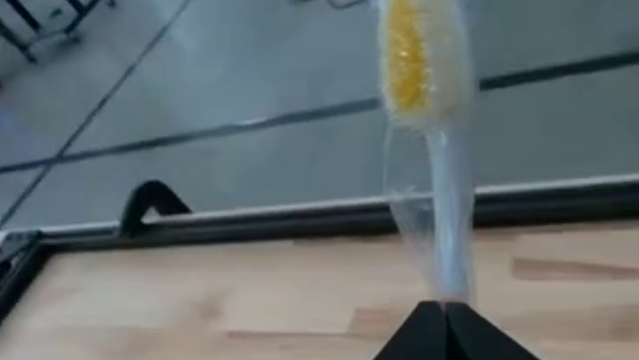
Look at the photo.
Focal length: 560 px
[INFO] the spot at (x=122, y=14) distance from lens: 15.7ft
[INFO] distance from camera to the spot at (x=151, y=347): 1.6ft
[INFO] point-to-point distance the spot at (x=378, y=167)–the spot at (x=205, y=206): 2.5ft
[INFO] closer: the spot at (x=378, y=167) or the spot at (x=51, y=218): The spot at (x=378, y=167)
